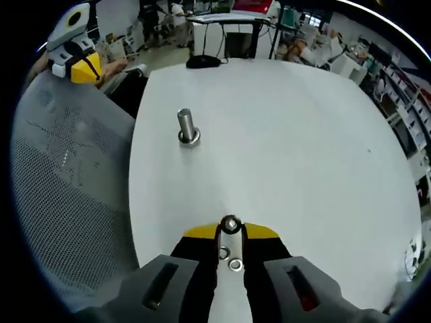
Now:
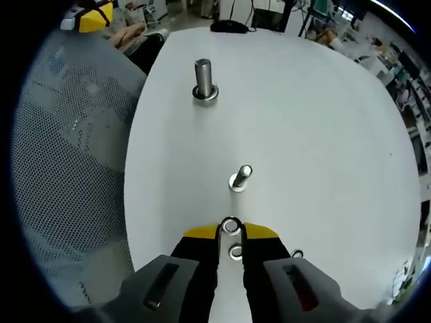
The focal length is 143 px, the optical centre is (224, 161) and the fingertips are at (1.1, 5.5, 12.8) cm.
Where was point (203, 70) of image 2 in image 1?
[185, 120]
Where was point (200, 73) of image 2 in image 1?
[183, 122]
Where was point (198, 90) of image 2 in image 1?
[183, 135]
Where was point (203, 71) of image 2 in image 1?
[185, 120]
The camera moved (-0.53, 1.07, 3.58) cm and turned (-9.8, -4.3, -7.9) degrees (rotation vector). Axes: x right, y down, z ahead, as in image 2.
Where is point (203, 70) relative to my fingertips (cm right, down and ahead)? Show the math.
In image 1: (185, 120)
Lens distortion: too large to triangulate
Depth ≈ 14.0 cm
Right of the camera ≈ -2.4 cm
Down from the camera ≈ -10.5 cm
Offset = (right, down, depth) - fingertips = (-2.4, -10.5, 14.0) - (1.1, 5.5, 12.8) = (-3.5, -16.0, 1.2) cm
Would closing now pinch that exact spot? no
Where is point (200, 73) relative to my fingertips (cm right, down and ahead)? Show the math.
In image 1: (183, 122)
Lens distortion: too large to triangulate
Depth ≈ 14.4 cm
Right of the camera ≈ -2.8 cm
Down from the camera ≈ -10.4 cm
Offset = (right, down, depth) - fingertips = (-2.8, -10.4, 14.4) - (1.1, 5.5, 12.8) = (-3.9, -15.9, 1.6) cm
Would closing now pinch that exact spot? no
